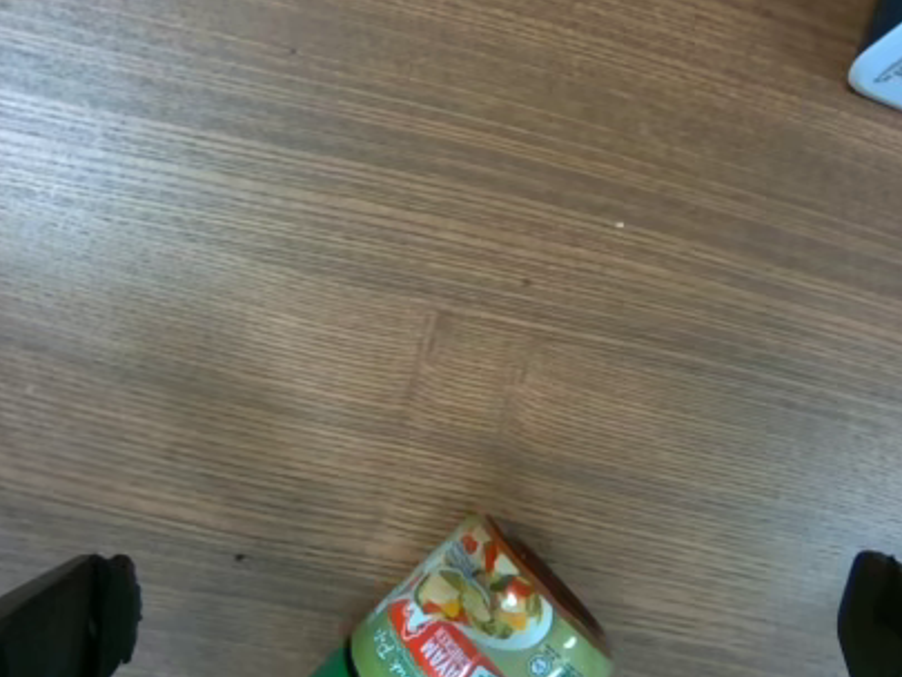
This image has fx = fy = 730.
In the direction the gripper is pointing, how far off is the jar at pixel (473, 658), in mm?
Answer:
73
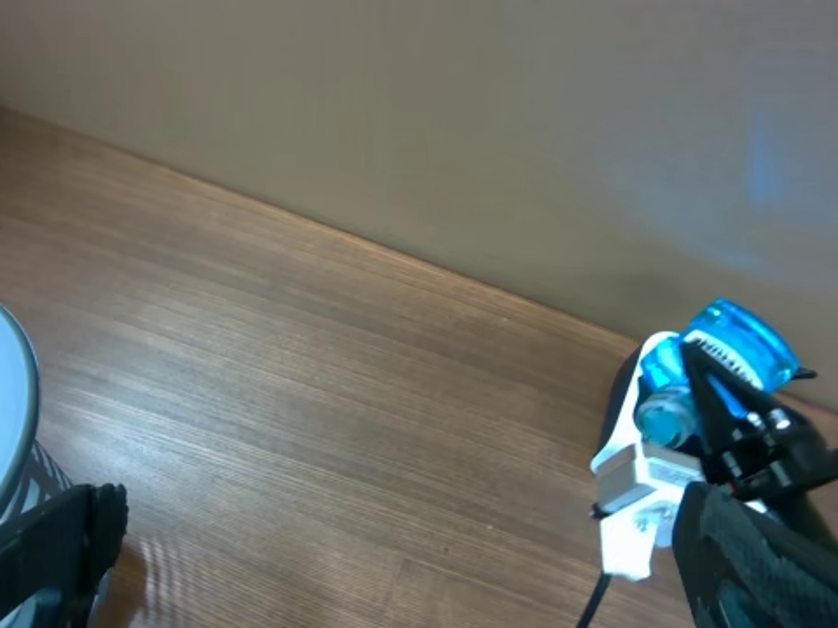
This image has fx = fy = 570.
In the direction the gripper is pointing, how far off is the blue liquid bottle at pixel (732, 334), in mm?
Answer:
280
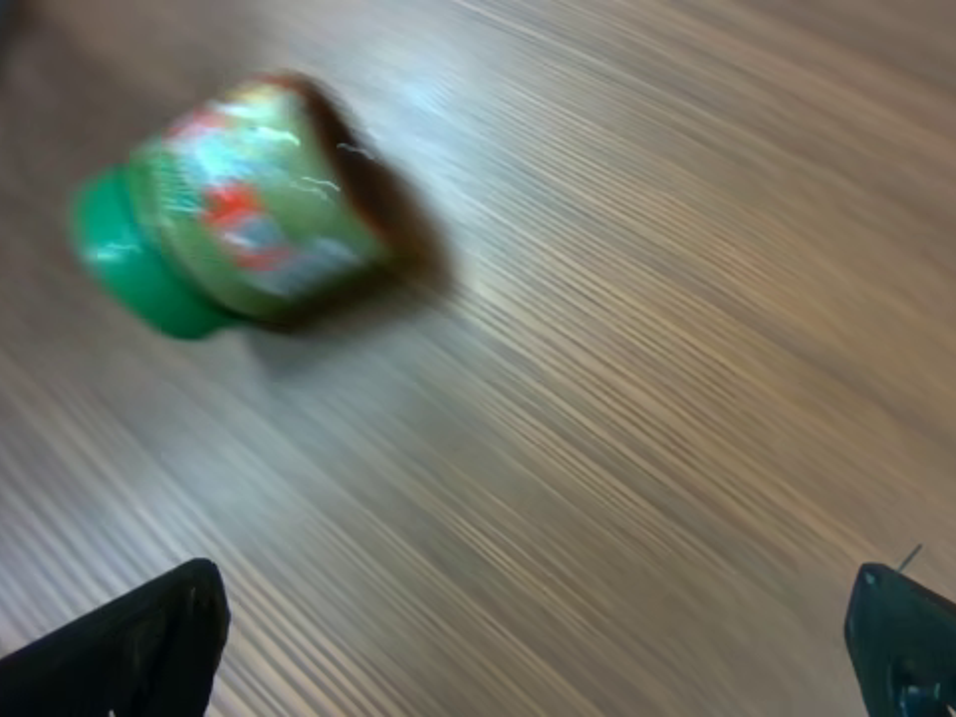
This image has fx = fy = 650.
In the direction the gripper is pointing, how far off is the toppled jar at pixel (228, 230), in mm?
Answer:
124
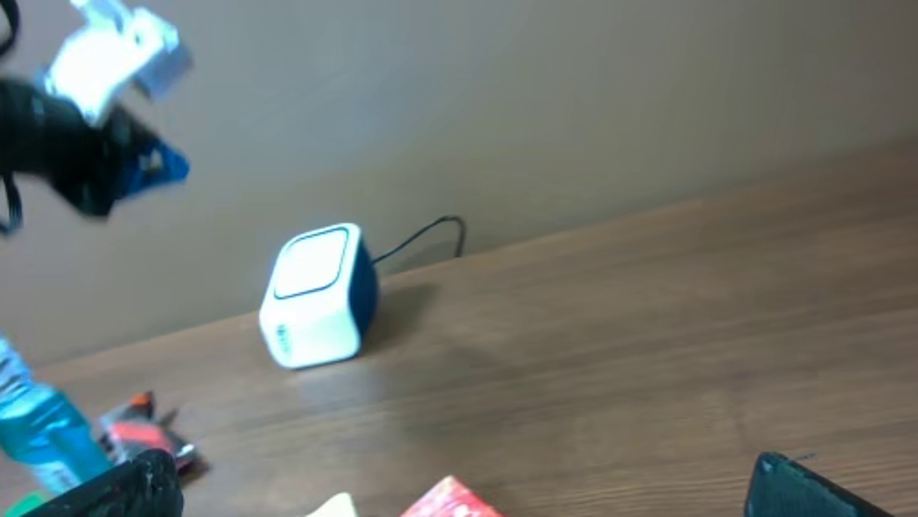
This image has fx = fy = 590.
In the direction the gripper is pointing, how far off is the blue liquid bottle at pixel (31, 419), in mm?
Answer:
188
